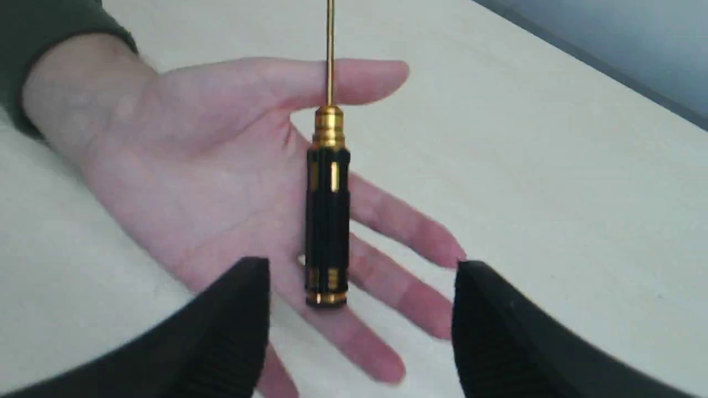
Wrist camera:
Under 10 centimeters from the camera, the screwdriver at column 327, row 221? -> Nope
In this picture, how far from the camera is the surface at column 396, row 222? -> ~20.7 centimeters
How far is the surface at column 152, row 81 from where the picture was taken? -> ~19.5 centimeters
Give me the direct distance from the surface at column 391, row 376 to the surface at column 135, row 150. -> ~13.5 centimeters
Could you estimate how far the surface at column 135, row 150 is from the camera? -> ~19.5 centimeters
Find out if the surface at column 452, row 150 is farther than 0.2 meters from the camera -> Yep
